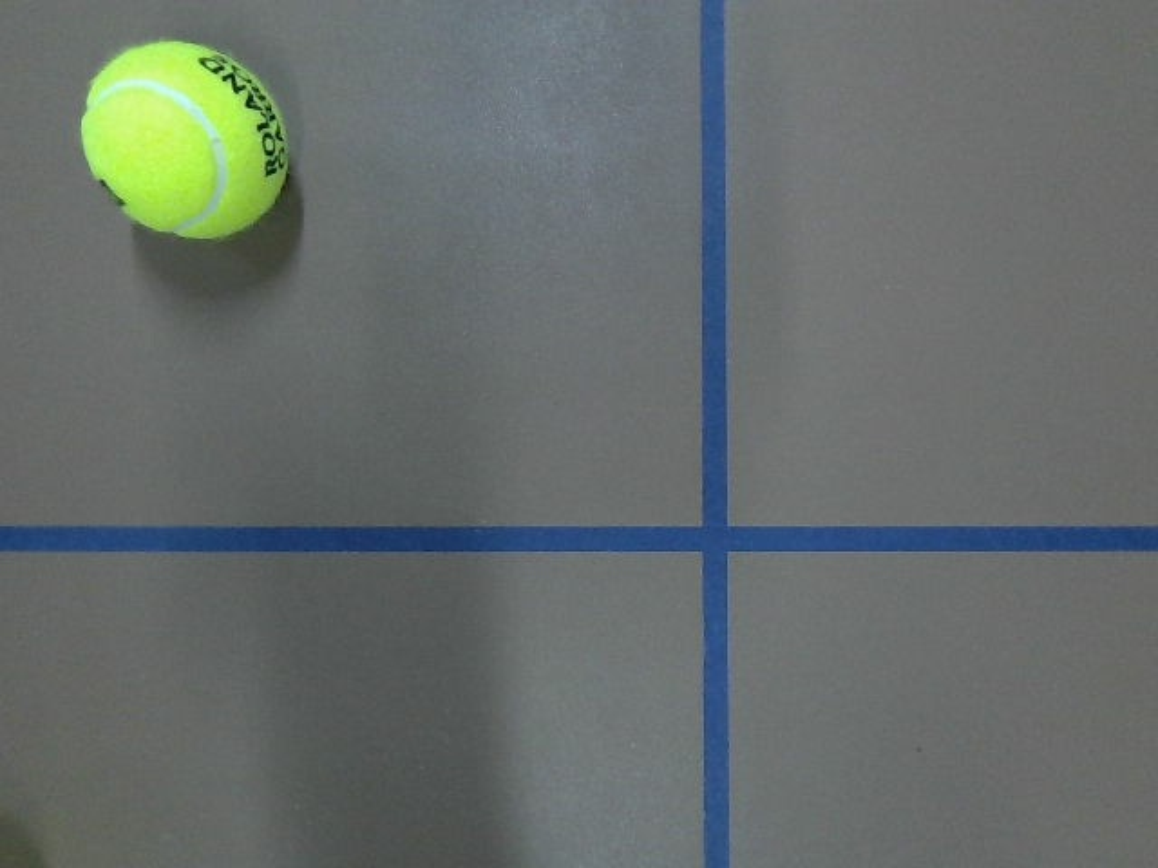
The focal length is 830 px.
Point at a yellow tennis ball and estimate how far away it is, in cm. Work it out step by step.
Pixel: (183, 131)
Edges: (184, 42), (184, 235)
Size in pixels = 235 - 42 = 193 px
True size: about 6.6 cm
Distance = focal length * true size / size in pixels = 830 * 6.6 / 193 = 28.4 cm
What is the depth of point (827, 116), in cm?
34.9
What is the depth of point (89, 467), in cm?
33.5
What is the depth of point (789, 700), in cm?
33.7
